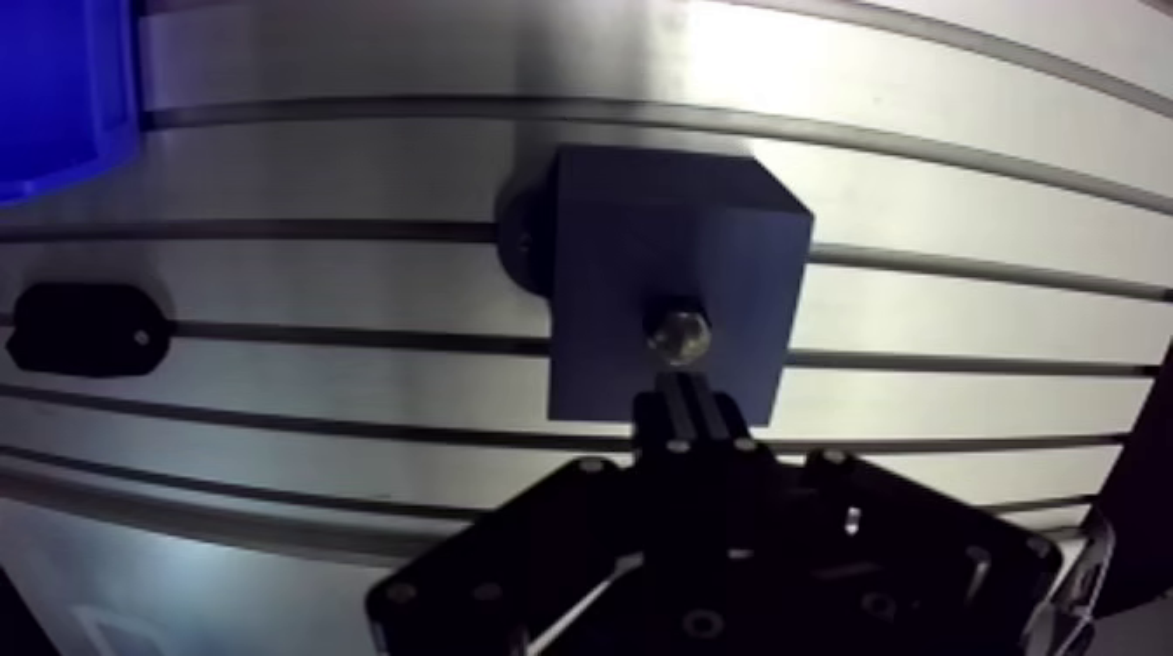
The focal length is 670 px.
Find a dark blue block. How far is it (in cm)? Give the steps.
Pixel: (681, 222)
Opposite edges: (554, 283), (800, 287)
Size in pixels = √((800 - 554)² + (287 - 283)²) = 246 px
Actual size ≈ 7.4 cm
Distance = focal length × actual size / size in pixels = 670 × 7.4 / 246 = 20.2 cm
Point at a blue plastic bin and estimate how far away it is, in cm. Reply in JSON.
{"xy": [67, 37], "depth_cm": 21.4}
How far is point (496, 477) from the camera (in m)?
0.318
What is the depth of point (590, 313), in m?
0.197
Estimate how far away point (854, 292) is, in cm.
26.8
